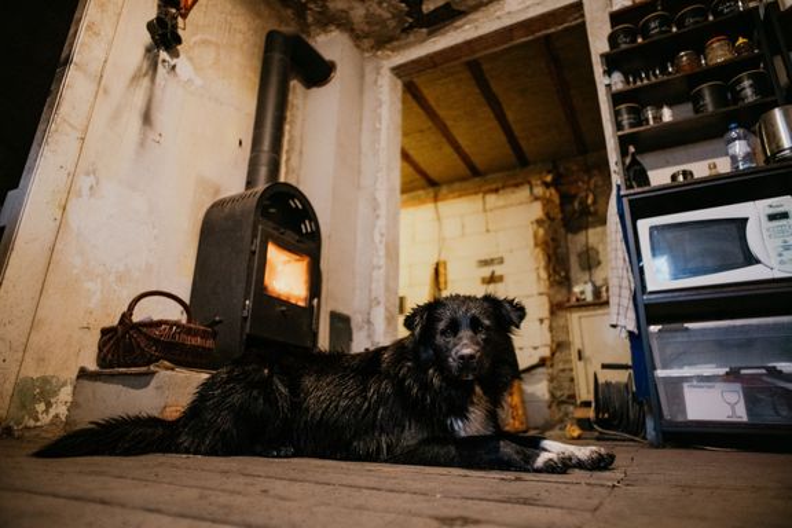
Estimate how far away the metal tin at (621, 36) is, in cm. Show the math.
Opposite edges: (607, 36), (638, 36)
Actual size ≈ 23.4 cm
Size in the image = 638 - 607 = 31 px
Focal length ≈ 410 px
Distance = focal length × actual size / size in the image = 410 × 23.4 / 31 = 309.5 cm
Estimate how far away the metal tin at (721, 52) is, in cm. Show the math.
Opposite edges: (704, 54), (733, 45)
Actual size ≈ 20.2 cm
Size in the image = √((733 - 704)² + (54 - 45)²) = 30 px
Distance = focal length × actual size / size in the image = 410 × 20.2 / 30 = 276.1 cm
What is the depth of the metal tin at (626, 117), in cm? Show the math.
Opposite edges: (614, 117), (641, 117)
Actual size ≈ 19.5 cm
Size in the image = 641 - 614 = 27 px
Distance = focal length × actual size / size in the image = 410 × 19.5 / 27 = 296.1 cm
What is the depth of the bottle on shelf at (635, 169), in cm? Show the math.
Opposite edges: (631, 145), (638, 188)
Actual size ≈ 30.9 cm
Size in the image = √((638 - 631)² + (188 - 145)²) = 44 px
Distance = focal length × actual size / size in the image = 410 × 30.9 / 44 = 287.9 cm
